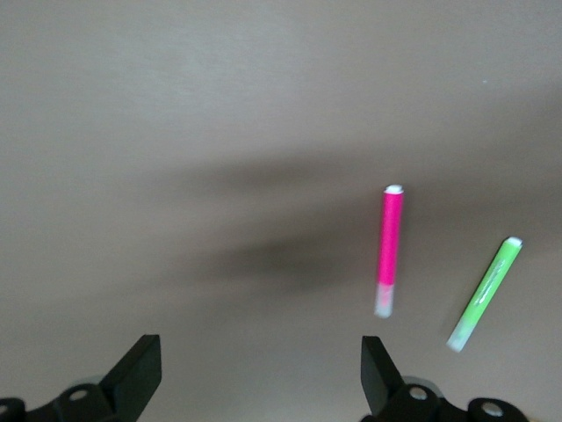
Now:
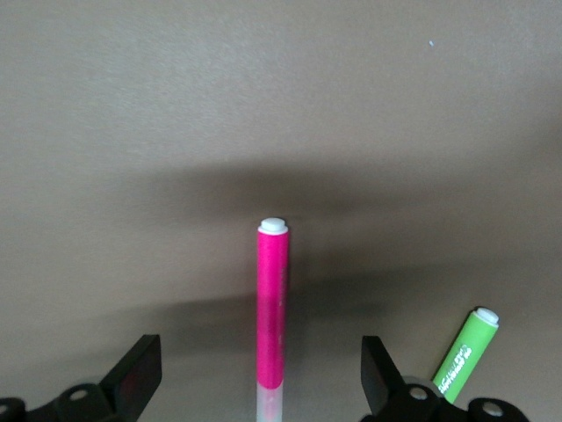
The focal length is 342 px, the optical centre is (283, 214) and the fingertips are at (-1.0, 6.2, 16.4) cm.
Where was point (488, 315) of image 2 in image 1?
[515, 240]
